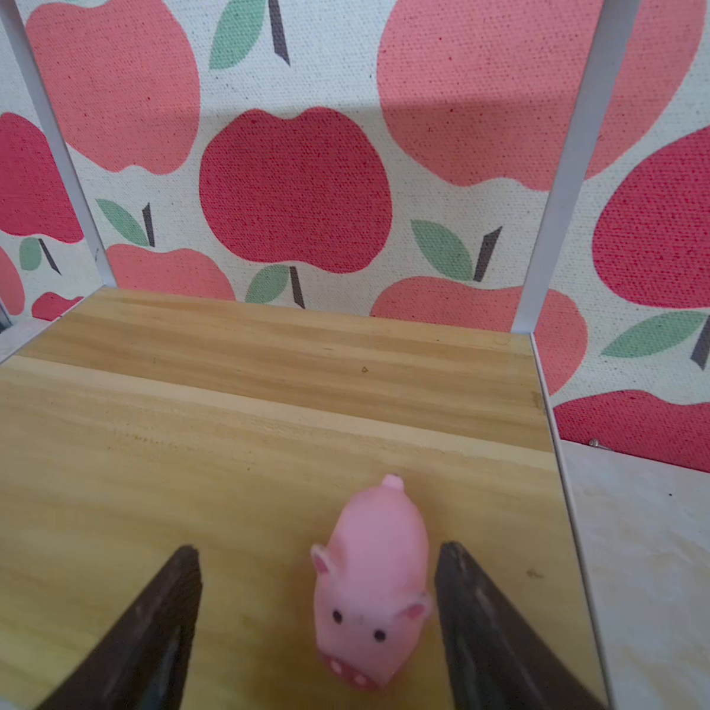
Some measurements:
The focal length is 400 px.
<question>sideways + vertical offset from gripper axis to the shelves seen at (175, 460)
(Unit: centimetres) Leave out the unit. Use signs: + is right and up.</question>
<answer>[-6.1, -3.1]</answer>
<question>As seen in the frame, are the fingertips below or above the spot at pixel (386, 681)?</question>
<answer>above</answer>
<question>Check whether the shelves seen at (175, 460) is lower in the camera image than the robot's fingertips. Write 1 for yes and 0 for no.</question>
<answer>0</answer>
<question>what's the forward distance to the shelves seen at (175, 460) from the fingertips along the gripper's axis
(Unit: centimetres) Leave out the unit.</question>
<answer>6.9</answer>
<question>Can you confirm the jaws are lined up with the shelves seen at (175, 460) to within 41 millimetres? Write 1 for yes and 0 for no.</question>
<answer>0</answer>
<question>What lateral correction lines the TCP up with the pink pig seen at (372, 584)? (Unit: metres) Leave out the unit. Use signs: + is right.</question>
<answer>+0.014</answer>
